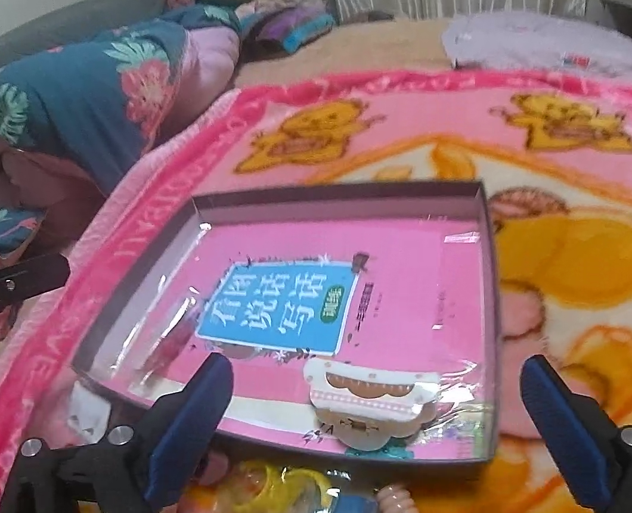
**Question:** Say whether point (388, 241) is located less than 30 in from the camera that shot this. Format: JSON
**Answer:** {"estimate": true}

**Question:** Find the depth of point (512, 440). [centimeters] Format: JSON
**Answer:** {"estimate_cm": 16.1}

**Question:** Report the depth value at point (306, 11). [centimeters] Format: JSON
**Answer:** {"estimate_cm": 126.2}

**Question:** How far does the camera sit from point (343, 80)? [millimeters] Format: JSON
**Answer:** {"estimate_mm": 628}

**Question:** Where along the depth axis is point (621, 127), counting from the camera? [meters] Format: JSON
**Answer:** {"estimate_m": 0.354}

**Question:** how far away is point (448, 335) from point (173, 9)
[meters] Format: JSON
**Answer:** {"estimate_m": 2.202}

